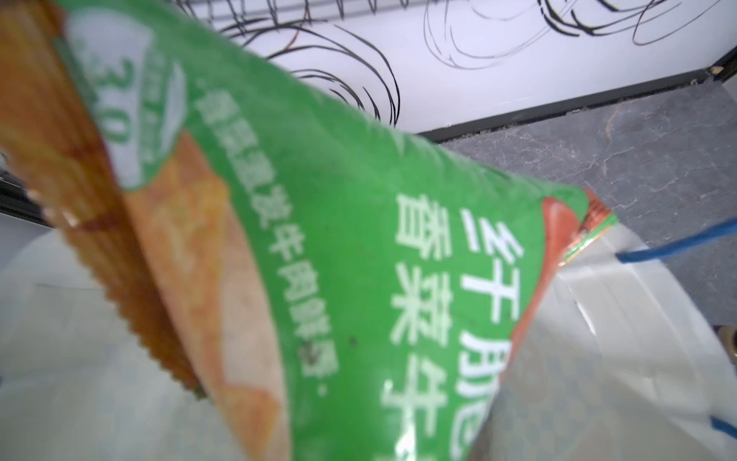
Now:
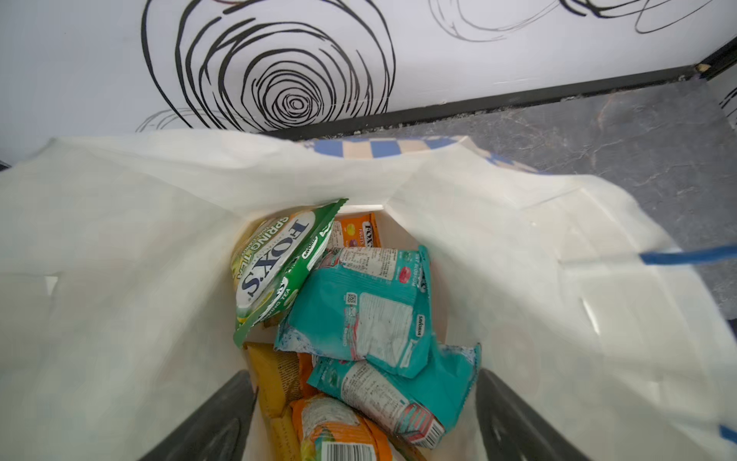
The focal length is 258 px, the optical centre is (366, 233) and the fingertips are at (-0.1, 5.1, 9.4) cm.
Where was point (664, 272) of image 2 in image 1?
[640, 270]
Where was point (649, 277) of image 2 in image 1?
[628, 275]
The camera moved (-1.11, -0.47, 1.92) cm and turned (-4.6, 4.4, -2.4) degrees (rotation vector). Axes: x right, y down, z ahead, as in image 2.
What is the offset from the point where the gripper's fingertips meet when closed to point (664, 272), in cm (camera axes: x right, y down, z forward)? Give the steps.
In image 1: (640, 270)
Lens distortion: small
With the camera's turn undone = (640, 270) rotated by (4.6, -4.4, 2.4) degrees = (598, 257)
Parallax in x = 598 − 664 = -66 px
Pixels from centre = 598 − 366 = 232 px
Depth = (focal length × move right − pixels from centre × move ahead) / parallax = (258 × (-1.11) − 232 × 1.92) / (-66) = (-286.38 − 445.44) / (-66) = -731.82 / (-66) = 11.1 cm
Right of the camera = (x − centre x) × depth / focal length = (664 − 366) × 11.1 / 258 = 12.8 cm
Down from the camera = (y − centre y) × depth / focal length = (272 − 233) × 11.1 / 258 = 1.7 cm
Offset = (right, down, depth) − fingertips = (12.8, 1.7, 11.1) − (-0.1, 5.1, 9.4) = (12.9, -3.4, 1.7) cm
Is that point where the fingertips would close? no
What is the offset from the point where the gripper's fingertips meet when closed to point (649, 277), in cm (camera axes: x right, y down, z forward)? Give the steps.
In image 1: (628, 275)
Lens distortion: small
With the camera's turn undone = (628, 275) rotated by (4.6, -4.4, 2.4) degrees = (587, 261)
Parallax in x = 587 − 649 = -62 px
Pixels from centre = 587 − 366 = 221 px
Depth = (focal length × move right − pixels from centre × move ahead) / parallax = (258 × (-1.11) − 221 × 1.92) / (-62) = (-286.38 − 424.32) / (-62) = -710.7 / (-62) = 11.5 cm
Right of the camera ≈ 12.7 cm
Down from the camera ≈ 1.8 cm
Offset = (right, down, depth) − fingertips = (12.7, 1.8, 11.5) − (-0.1, 5.1, 9.4) = (12.8, -3.3, 2.1) cm
Is that point where the fingertips would close? no
